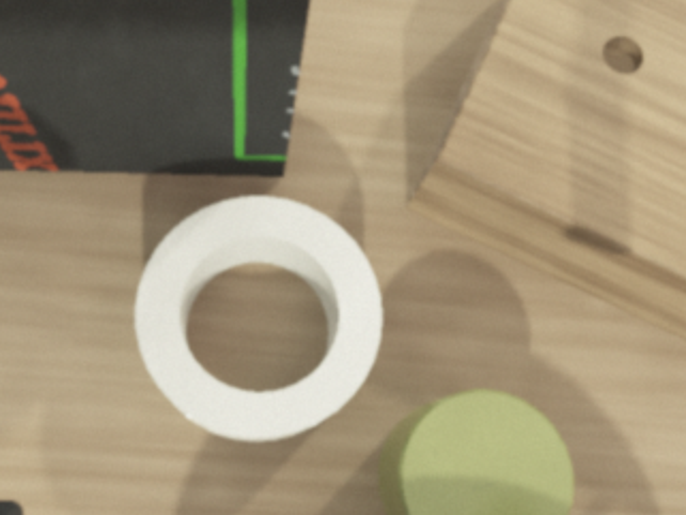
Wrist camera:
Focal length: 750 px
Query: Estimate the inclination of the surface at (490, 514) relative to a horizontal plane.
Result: roughly 0°
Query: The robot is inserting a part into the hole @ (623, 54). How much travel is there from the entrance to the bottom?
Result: roughly 0.004 metres
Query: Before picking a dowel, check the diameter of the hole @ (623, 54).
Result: roughly 0.009 metres
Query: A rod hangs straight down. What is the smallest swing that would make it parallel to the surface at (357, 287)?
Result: roughly 90°
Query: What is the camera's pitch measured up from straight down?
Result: roughly 18°
